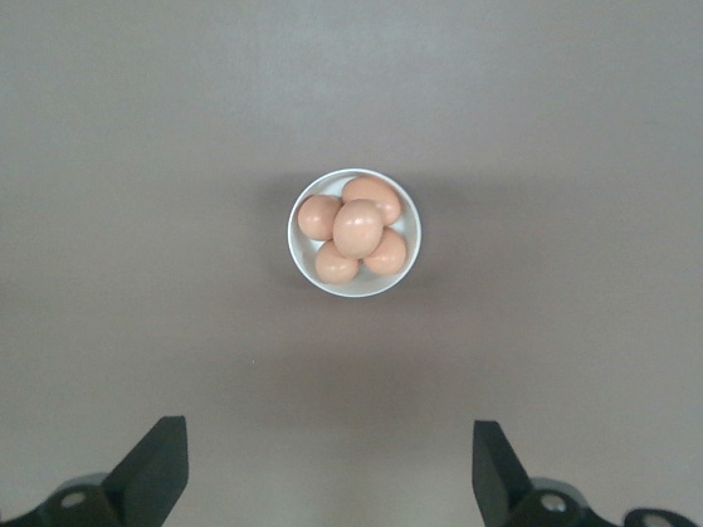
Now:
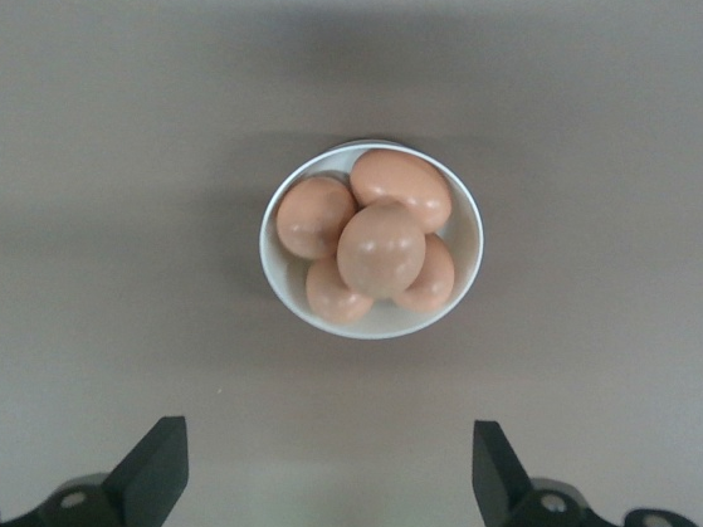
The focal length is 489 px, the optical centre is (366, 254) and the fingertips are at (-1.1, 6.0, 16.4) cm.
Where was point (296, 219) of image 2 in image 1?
[309, 214]
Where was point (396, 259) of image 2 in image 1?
[365, 230]
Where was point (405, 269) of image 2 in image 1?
[370, 237]
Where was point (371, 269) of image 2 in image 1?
[351, 238]
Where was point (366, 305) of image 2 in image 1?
[352, 271]
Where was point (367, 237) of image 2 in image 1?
[348, 217]
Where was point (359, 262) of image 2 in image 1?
[344, 234]
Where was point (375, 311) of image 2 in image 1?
[359, 277]
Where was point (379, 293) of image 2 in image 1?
[357, 257]
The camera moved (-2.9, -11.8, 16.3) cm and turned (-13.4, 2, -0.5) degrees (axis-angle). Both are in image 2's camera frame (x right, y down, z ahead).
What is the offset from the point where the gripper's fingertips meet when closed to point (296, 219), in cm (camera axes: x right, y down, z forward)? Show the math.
Match in image 1: (309, 214)
Lens distortion: small
Corrected for the turn = (309, 214) rotated by (13.4, -2, 0.5) degrees = (289, 93)
Disparity in y = 93 - 219 = -126 px
Pixels from centre = 93 - 254 = -161 px
Depth = (focal length × move down - pixels from centre × move ahead) / disparity = (489 × (-11.8) - (-161) × 16.3) / (-126) = (-5770.2 - (-2624.3)) / (-126) = -3145.9 / (-126) = 25.0 cm
Right of the camera = (x - centre x) × depth / focal length = (296 - 366) × 25.0 / 489 = -3.6 cm
Down from the camera = (y - centre y) × depth / focal length = (219 - 254) × 25.0 / 489 = -1.8 cm
Offset = (right, down, depth) - fingertips = (-3.6, -1.8, 25.0) - (-1.1, 6.0, 16.4) = (-2.5, -7.8, 8.6) cm
Would the fingertips close on that exact spot? no
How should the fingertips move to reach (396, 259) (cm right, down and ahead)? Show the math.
Match in image 1: (365, 230)
Lens distortion: small
Corrected for the turn = (365, 230) rotated by (13.4, -2, 0.5) degrees = (348, 112)
Disparity in y = 112 - 259 = -147 px
Pixels from centre = 112 - 254 = -142 px
Depth = (focal length × move down - pixels from centre × move ahead) / disparity = (489 × (-11.8) - (-142) × 16.3) / (-147) = (-5770.2 - (-2314.6)) / (-147) = -3455.6 / (-147) = 23.5 cm
Right of the camera = (x - centre x) × depth / focal length = (396 - 366) × 23.5 / 489 = 1.4 cm
Down from the camera = (y - centre y) × depth / focal length = (259 - 254) × 23.5 / 489 = 0.2 cm
Offset = (right, down, depth) - fingertips = (1.4, 0.2, 23.5) - (-1.1, 6.0, 16.4) = (2.5, -5.8, 7.1) cm
Would the fingertips close on that exact spot? no
